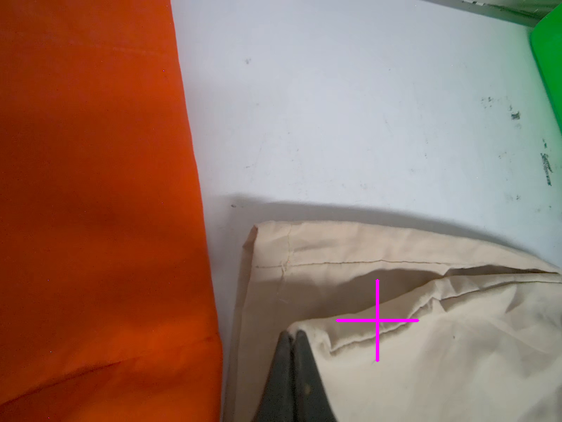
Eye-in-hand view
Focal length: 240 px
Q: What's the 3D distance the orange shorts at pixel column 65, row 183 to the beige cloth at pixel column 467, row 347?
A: approx. 28.1 centimetres
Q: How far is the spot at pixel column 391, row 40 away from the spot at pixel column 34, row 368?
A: approx. 33.9 centimetres
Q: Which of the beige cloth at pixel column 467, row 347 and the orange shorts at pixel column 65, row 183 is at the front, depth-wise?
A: the orange shorts
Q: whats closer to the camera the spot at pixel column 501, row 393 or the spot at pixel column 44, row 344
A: the spot at pixel column 44, row 344
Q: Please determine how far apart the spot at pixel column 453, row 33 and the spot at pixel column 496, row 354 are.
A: approx. 33.5 centimetres
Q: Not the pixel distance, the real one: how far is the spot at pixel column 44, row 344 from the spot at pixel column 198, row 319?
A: approx. 6.0 centimetres
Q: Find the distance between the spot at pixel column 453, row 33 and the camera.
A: approx. 28.3 centimetres
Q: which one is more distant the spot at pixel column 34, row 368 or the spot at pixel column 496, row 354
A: the spot at pixel column 496, row 354
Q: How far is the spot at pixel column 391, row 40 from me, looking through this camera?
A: approx. 23.7 centimetres
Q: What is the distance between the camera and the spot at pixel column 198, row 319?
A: approx. 12.9 centimetres
